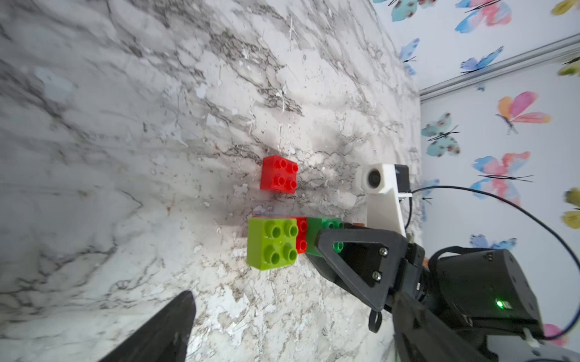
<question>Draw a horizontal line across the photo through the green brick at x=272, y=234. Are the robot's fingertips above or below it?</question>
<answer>Below.</answer>
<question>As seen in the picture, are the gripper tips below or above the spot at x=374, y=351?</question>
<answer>Above.</answer>
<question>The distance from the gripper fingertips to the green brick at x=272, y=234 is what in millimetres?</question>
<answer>About 54 mm.</answer>
